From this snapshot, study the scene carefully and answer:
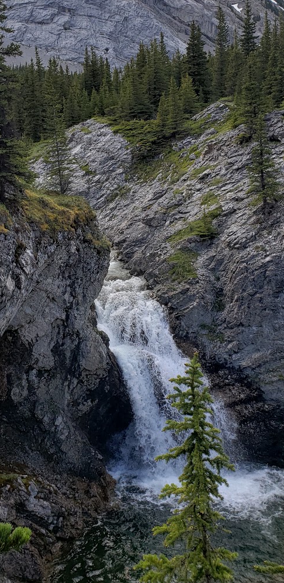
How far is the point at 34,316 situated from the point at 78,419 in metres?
7.42

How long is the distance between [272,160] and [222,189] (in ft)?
15.9

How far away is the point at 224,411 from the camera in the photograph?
32054 millimetres

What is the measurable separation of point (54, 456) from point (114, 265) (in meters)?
20.8

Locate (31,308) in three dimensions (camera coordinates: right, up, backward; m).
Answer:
(-5.83, -0.84, -24.40)

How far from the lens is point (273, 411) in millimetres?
31480

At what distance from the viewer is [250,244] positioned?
34544mm

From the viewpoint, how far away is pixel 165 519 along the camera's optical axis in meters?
23.9

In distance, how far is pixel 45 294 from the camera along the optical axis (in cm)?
2510

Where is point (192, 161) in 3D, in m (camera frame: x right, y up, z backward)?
(5.17, 13.36, -46.96)

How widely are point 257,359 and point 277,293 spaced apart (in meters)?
4.66

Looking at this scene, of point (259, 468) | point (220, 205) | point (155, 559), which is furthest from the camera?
point (220, 205)

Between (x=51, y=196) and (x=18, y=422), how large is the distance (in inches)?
531

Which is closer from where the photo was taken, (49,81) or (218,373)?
(218,373)

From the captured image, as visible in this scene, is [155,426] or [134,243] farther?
[134,243]

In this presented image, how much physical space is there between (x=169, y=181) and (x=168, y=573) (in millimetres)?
41275

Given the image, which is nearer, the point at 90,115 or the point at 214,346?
the point at 214,346

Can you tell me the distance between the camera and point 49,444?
1003 inches

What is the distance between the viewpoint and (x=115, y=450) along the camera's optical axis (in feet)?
100

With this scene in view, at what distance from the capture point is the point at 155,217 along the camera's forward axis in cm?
4388

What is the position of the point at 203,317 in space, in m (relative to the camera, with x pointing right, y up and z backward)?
(4.45, -1.82, -34.38)

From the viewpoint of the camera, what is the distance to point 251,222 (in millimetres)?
35679

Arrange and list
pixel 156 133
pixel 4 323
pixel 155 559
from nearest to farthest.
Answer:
pixel 155 559 < pixel 4 323 < pixel 156 133
